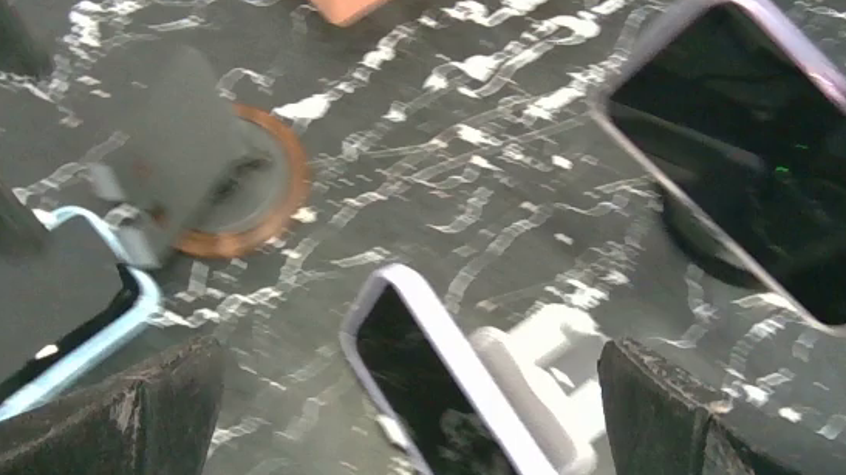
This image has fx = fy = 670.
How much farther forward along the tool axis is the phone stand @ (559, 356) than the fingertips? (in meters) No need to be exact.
roughly 0.10 meters
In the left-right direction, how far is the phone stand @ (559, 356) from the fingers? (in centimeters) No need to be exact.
7 centimeters to the right
